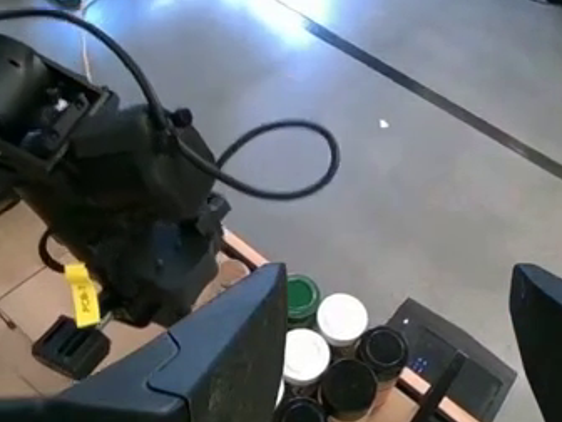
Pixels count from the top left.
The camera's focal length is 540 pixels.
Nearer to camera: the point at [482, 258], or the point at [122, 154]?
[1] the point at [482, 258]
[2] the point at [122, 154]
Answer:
2
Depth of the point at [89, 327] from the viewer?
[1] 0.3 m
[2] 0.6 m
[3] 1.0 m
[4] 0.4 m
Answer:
4
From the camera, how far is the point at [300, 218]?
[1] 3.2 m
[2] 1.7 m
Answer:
2
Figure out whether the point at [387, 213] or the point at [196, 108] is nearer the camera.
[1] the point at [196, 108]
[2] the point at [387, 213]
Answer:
2
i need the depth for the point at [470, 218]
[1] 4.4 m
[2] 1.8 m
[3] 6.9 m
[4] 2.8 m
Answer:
2
